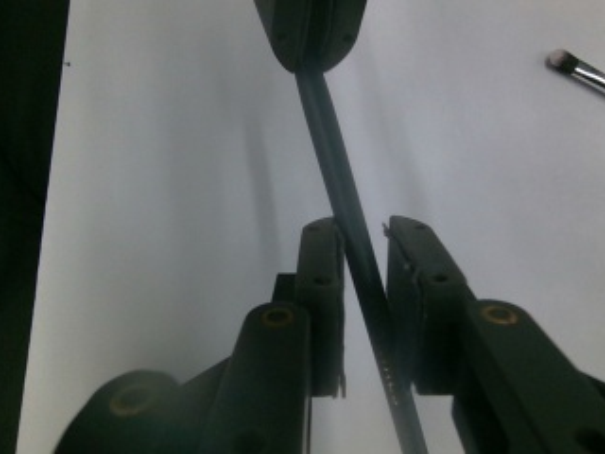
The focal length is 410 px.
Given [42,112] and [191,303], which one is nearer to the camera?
[191,303]

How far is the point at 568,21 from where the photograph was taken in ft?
0.68

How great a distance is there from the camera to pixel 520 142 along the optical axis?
0.622ft

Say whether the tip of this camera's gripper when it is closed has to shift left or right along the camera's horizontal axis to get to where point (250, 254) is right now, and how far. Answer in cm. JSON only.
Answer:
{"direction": "left", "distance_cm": 3.7}

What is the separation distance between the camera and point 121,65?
19.1 centimetres

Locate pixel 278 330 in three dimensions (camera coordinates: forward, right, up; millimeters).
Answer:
(63, -3, -16)

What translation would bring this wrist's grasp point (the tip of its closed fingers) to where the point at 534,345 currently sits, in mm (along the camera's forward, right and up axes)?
(-55, 17, -11)

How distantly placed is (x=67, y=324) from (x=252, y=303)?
0.232ft

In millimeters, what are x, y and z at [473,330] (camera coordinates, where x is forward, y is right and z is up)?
(62, 26, -16)

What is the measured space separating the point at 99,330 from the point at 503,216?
176mm

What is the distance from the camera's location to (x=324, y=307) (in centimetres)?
7.1

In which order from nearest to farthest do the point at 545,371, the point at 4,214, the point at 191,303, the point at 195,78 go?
the point at 545,371 → the point at 191,303 → the point at 195,78 → the point at 4,214

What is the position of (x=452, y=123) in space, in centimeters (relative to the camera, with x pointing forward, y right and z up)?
(19.0, 7.1, 4.9)

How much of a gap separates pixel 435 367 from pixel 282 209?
11.6cm

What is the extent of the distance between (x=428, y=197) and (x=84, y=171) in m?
0.15

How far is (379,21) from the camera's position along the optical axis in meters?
0.20

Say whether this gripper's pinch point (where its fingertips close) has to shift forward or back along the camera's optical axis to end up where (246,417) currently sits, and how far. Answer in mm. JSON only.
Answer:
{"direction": "back", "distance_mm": 64}

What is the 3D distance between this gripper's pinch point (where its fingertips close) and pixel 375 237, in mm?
67

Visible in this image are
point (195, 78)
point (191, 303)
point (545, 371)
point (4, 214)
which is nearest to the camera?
point (545, 371)

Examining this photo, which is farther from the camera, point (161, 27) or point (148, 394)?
point (161, 27)

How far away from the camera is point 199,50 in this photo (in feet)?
0.64

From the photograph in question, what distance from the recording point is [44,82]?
27.8 cm

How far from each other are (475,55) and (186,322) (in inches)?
7.26

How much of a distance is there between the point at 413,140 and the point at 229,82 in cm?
8.9

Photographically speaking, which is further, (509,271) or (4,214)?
(4,214)

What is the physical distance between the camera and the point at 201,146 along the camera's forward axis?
183mm

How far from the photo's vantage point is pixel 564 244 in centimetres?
17.8
